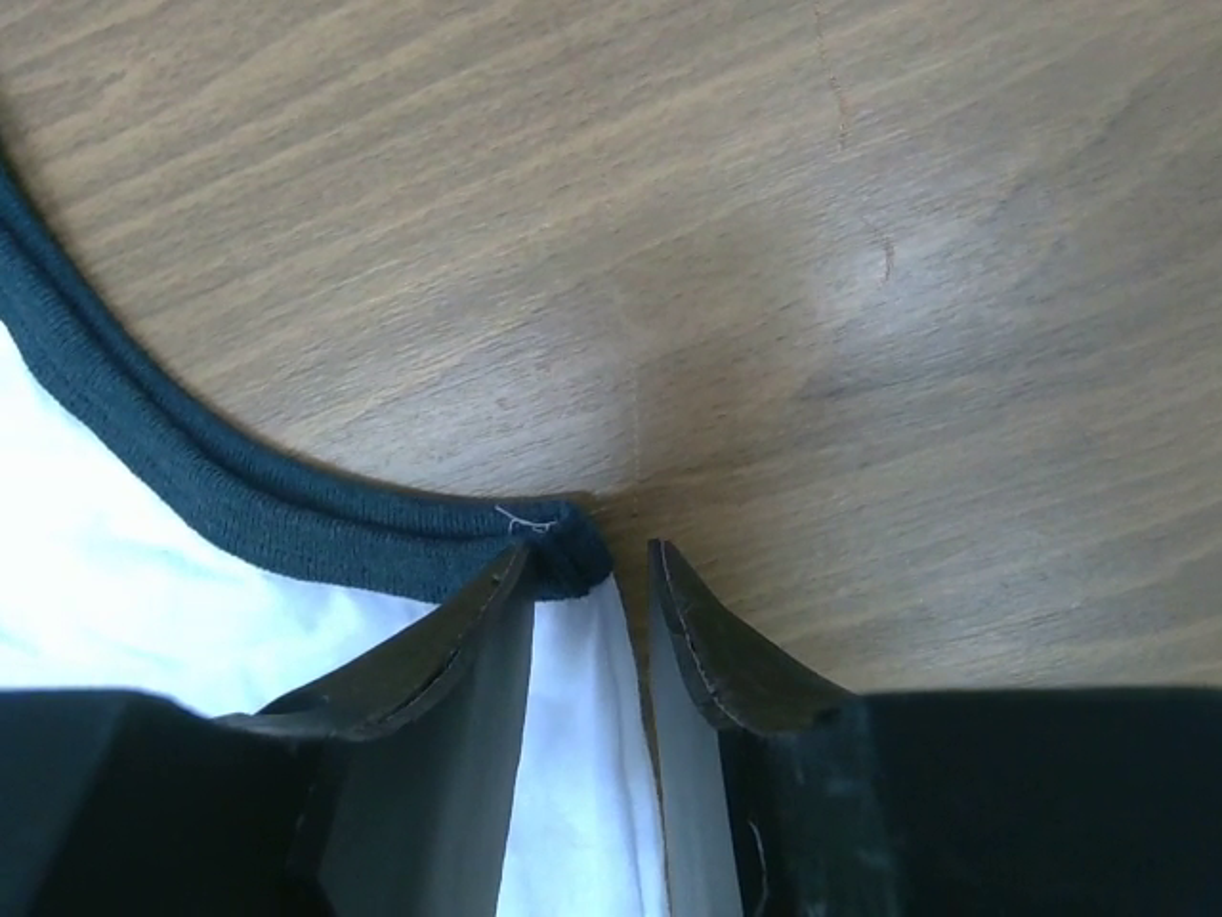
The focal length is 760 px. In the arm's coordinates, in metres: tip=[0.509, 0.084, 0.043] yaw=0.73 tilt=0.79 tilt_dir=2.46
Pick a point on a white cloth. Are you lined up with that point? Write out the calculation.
White cloth: pixel (117, 597)
Spot straight below the gripper: (594, 553)
Gap right in the image ≈ -0.117 m
Gap up in the image ≈ -0.014 m
Image right, in the arm's axes = (cos(yaw), sin(yaw)) = (cos(0.73), sin(0.73)) = (0.745, 0.667)
Image up, in the arm's axes = (-sin(yaw), cos(yaw)) = (-0.667, 0.745)
Move = gap right × image right + gap up × image up = -0.117 × (0.745, 0.667) + (-0.014) × (-0.667, 0.745) = (-0.078, -0.088) m
Target = tip + move = (0.509, 0.084) + (-0.078, -0.088) = (0.431, -0.004) m
Length of the move = √((-0.078)² + (-0.088)²) = 0.118 m
Lined up (within 0.02 m)? 0.118 ≥ 0.02, so no
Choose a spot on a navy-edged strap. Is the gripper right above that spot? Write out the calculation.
Navy-edged strap: pixel (291, 516)
Spot straight below the gripper: (594, 553)
Gap right in the image ≈ -0.068 m
Gap up in the image ≈ 0.007 m
Image right, in the arm's axes = (cos(yaw), sin(yaw)) = (cos(0.73), sin(0.73)) = (0.745, 0.667)
Image up, in the arm's axes = (-sin(yaw), cos(yaw)) = (-0.667, 0.745)
Move = gap right × image right + gap up × image up = -0.068 × (0.745, 0.667) + 0.007 × (-0.667, 0.745) = (-0.055, -0.040) m
Target = tip + move = (0.509, 0.084) + (-0.055, -0.040) = (0.454, 0.044) m
Length of the move = √((-0.055)² + (-0.040)²) = 0.068 m
Lined up (within 0.02 m)? 0.068 ≥ 0.02, so no
